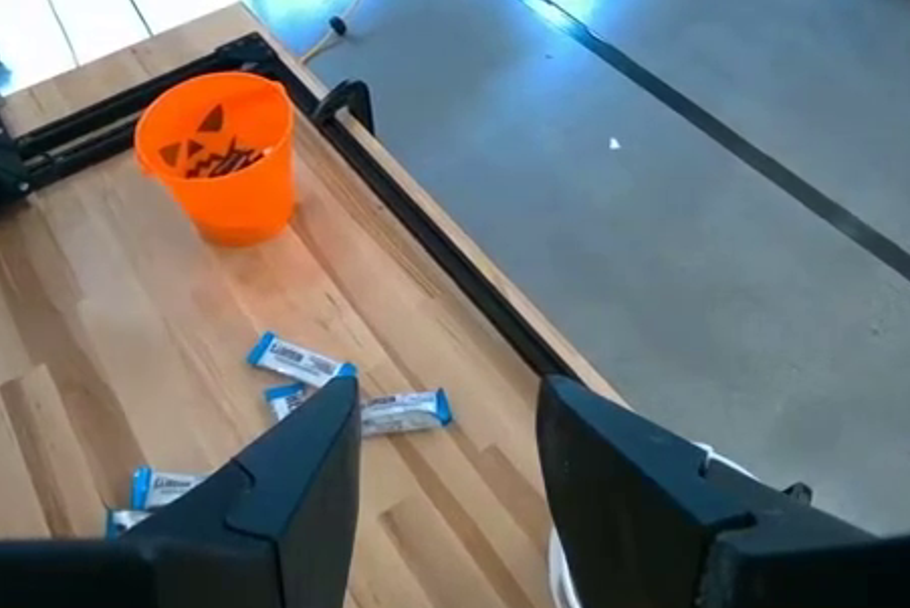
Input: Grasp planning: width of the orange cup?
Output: approx. 13.9 centimeters
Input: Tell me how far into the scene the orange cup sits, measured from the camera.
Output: approx. 68.4 centimeters
